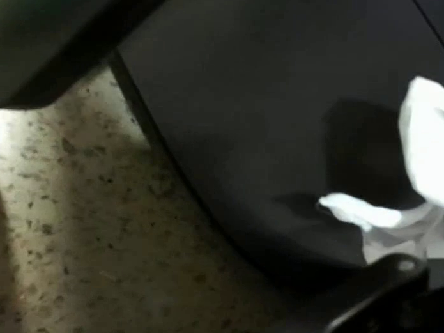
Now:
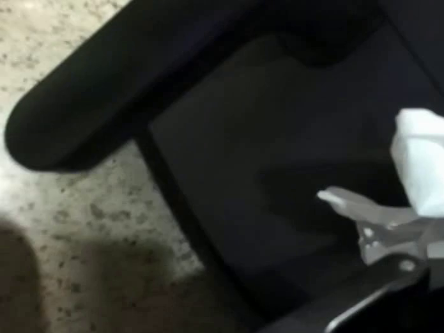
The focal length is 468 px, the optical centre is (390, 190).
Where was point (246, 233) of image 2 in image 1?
[224, 175]
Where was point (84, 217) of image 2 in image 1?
[54, 153]
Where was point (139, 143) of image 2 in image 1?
[114, 70]
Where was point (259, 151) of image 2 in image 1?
[233, 88]
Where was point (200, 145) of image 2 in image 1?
[173, 79]
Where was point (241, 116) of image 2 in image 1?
[213, 48]
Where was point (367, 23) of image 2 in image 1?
out of view
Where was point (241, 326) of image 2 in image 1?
[225, 267]
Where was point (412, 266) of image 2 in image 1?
on the gripper
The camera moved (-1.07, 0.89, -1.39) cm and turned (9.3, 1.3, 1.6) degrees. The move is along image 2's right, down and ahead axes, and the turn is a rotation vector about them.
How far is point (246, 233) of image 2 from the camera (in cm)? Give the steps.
Match in image 1: (224, 175)
Lens distortion: small
With the camera's turn undone = (224, 175) rotated by (-9.3, -1.3, -1.6) degrees = (211, 256)
Shift in x = 211 - 246 = -35 px
Pixels from centre = 211 - 390 = -179 px
Depth = (focal length · move right - pixels from centre · move ahead) / shift = (468 · (-1.07) - (-179) · (-1.39)) / (-35) = (-500.76 - 248.81) / (-35) = -749.57 / (-35) = 21.4 cm
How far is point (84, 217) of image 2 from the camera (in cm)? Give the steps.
Match in image 1: (54, 153)
Lens distortion: small
With the camera's turn undone = (54, 153) rotated by (-9.3, -1.3, -1.6) degrees = (37, 239)
Shift in x = 37 - 84 = -47 px
Pixels from centre = 37 - 390 = -353 px
Depth = (focal length · move right - pixels from centre · move ahead) / shift = (468 · (-1.07) - (-353) · (-1.39)) / (-47) = (-500.76 - 490.67) / (-47) = -991.43 / (-47) = 21.1 cm
